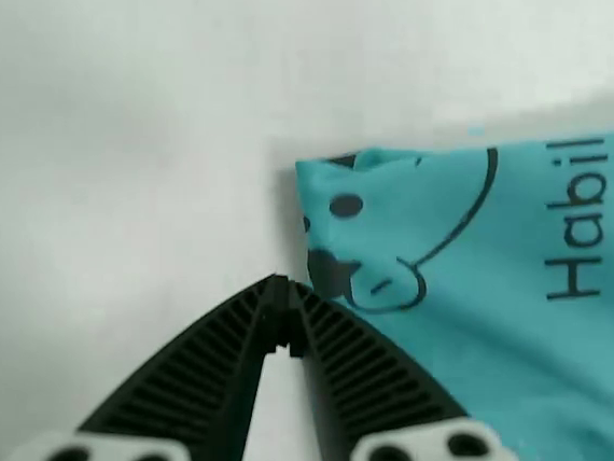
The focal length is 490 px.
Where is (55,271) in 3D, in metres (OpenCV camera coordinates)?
(-0.098, 0.016, 0.192)

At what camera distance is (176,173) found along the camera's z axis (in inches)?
7.18

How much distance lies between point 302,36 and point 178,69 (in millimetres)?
45

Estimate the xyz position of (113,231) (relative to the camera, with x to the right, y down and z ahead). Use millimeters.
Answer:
(-74, 0, 188)

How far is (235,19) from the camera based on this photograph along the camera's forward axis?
0.553 feet

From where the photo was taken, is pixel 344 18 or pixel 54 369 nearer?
pixel 344 18

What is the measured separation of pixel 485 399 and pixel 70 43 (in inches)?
7.83

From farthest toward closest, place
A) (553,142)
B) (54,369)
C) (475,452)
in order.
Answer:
(54,369), (553,142), (475,452)

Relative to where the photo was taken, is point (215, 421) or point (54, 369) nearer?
point (215, 421)

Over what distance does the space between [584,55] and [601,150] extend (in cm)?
3.6

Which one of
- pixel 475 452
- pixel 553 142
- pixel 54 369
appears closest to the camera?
pixel 475 452

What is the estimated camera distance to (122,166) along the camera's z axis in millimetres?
182

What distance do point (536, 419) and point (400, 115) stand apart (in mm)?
126

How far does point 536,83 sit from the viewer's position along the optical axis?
174mm

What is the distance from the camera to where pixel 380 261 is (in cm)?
17.2

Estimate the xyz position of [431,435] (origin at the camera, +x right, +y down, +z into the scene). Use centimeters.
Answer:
(2.0, 3.2, 7.7)

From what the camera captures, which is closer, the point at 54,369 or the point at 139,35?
the point at 139,35

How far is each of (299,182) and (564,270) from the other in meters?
0.100

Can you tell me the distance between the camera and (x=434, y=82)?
0.571 feet

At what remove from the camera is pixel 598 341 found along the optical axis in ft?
0.589

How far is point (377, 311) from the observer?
17.9 cm

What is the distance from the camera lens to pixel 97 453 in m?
0.073

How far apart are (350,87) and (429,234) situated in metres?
0.060
